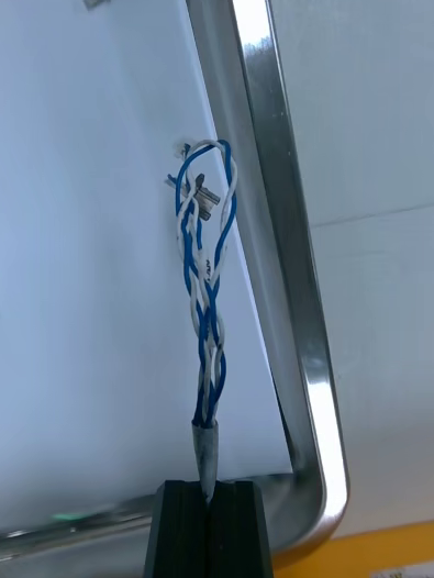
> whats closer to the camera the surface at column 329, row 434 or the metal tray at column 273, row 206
The metal tray at column 273, row 206
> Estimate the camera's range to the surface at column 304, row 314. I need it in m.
0.153 m
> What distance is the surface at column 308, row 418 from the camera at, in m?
0.167 m
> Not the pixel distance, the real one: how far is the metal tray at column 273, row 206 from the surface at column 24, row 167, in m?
0.094 m
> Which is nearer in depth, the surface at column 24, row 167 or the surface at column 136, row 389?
The surface at column 24, row 167
